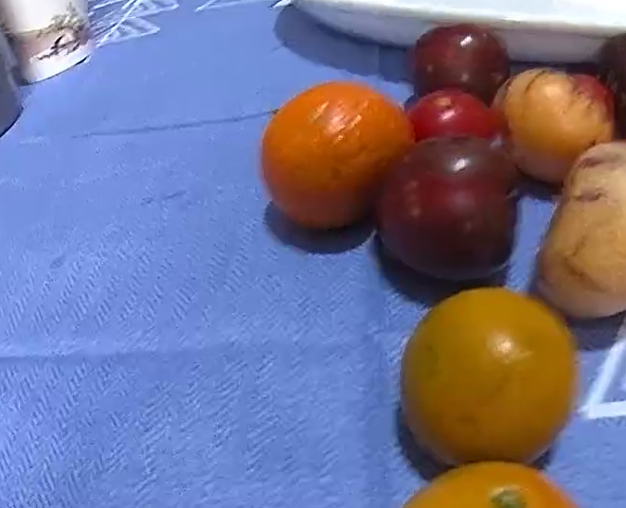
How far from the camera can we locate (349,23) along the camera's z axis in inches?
10.14

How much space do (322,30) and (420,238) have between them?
213mm

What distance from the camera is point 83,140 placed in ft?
0.872

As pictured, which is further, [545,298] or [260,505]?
[545,298]

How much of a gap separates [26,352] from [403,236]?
0.389 ft

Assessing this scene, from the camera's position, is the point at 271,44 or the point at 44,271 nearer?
the point at 44,271

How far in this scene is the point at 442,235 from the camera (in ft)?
0.463

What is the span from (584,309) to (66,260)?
0.548 ft

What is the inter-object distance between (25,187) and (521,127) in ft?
0.679

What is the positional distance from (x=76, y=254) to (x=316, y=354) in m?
0.103

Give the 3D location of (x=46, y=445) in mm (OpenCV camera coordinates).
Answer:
(-73, 45, 139)

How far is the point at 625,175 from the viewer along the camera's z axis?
120 millimetres

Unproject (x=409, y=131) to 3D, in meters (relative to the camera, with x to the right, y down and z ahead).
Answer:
(0.027, -0.037, 0.170)

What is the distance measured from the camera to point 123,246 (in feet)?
0.639

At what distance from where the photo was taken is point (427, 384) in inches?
4.15

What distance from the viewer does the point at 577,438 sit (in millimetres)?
118

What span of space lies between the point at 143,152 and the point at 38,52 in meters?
0.176

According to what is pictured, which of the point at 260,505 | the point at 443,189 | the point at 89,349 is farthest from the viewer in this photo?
the point at 89,349

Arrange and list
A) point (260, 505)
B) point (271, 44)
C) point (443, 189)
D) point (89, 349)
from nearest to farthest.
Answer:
point (260, 505) < point (443, 189) < point (89, 349) < point (271, 44)

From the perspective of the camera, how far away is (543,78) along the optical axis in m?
0.170

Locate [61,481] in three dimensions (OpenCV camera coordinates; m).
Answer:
(-0.066, 0.052, 0.130)

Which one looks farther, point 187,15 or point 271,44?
point 187,15

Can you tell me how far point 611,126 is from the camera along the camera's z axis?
0.555ft
